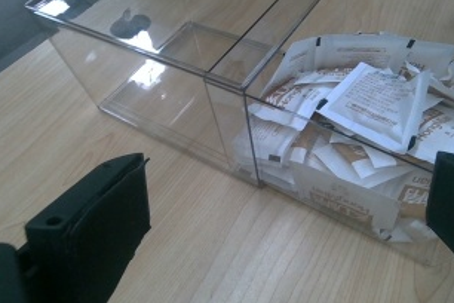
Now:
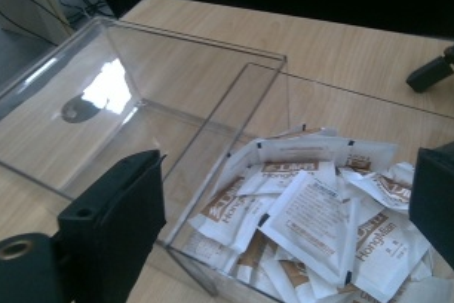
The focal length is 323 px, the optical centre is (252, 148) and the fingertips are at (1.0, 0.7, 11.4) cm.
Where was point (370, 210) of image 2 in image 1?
[429, 100]
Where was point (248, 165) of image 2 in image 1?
[301, 70]
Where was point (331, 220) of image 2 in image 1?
[393, 99]
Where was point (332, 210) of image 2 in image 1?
[394, 90]
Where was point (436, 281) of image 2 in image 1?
out of view
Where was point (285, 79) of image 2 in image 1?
out of view
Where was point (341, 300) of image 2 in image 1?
[397, 178]
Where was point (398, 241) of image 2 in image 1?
out of view
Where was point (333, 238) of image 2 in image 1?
[395, 112]
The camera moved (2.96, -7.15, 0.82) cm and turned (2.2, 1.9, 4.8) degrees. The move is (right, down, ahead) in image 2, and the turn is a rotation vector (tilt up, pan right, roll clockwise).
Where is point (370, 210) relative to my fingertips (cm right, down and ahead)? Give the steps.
Same point in image 1: (429, 100)
Lens distortion: small
Corrected for the turn = (429, 100) rotated by (-2.2, -1.9, -4.8) degrees = (410, 99)
Parallax in y = 99 - 210 = -111 px
Pixels from centre = 99 - 148 = -49 px
Depth = (focal length * move down - pixels from centre * move ahead) / parallax = (323 * (-7.15) - (-49) * 0.82) / (-111) = (-2309.45 - (-40.18)) / (-111) = -2269.27 / (-111) = 20.4 cm
Right of the camera = (x - centre x) * depth / focal length = (370 - 252) * 20.4 / 323 = 7.5 cm
Down from the camera = (y - centre y) * depth / focal length = (210 - 148) * 20.4 / 323 = 3.9 cm
Offset = (right, down, depth) - fingertips = (7.5, 3.9, 20.4) - (1.0, 0.7, 11.4) = (6.5, 3.2, 9.0) cm
Would the fingertips close on that exact spot? no
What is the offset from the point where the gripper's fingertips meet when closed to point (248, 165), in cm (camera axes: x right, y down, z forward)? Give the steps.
Same point in image 1: (301, 70)
Lens distortion: small
Corrected for the turn = (301, 70) rotated by (-2.2, -1.9, -4.8) degrees = (284, 80)
Parallax in y = 80 - 165 = -85 px
Pixels from centre = 80 - 148 = -68 px
Depth = (focal length * move down - pixels from centre * move ahead) / parallax = (323 * (-7.15) - (-68) * 0.82) / (-85) = (-2309.45 - (-55.76)) / (-85) = -2253.69 / (-85) = 26.5 cm
Right of the camera = (x - centre x) * depth / focal length = (248 - 252) * 26.5 / 323 = -0.3 cm
Down from the camera = (y - centre y) * depth / focal length = (165 - 148) * 26.5 / 323 = 1.4 cm
Offset = (right, down, depth) - fingertips = (-0.3, 1.4, 26.5) - (1.0, 0.7, 11.4) = (-1.3, 0.7, 15.1) cm
Would the fingertips close on that exact spot? no
